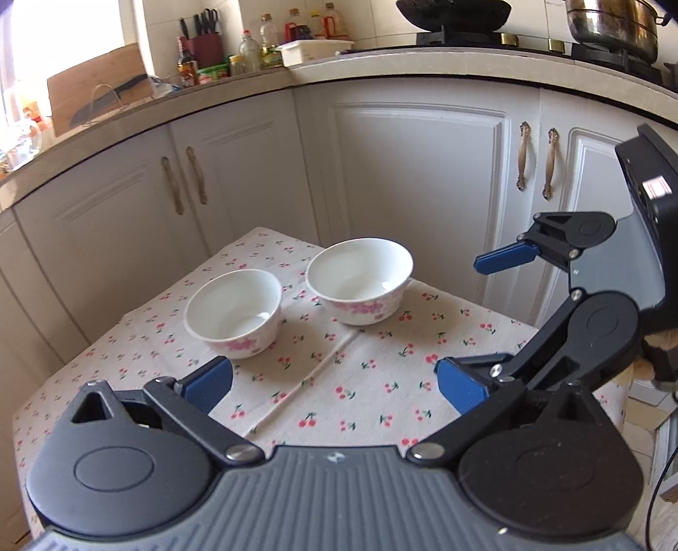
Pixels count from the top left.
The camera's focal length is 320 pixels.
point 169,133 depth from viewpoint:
55.3 cm
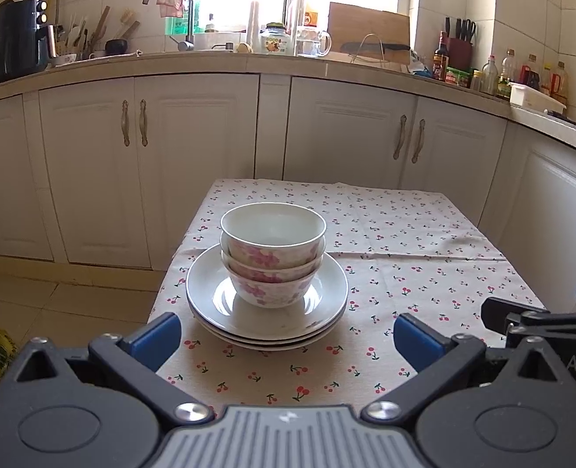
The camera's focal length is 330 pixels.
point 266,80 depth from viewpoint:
83.3 cm
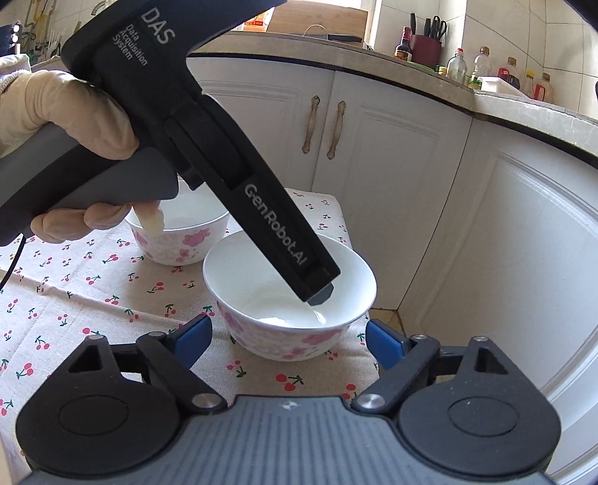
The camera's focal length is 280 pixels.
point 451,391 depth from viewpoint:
5.3 cm
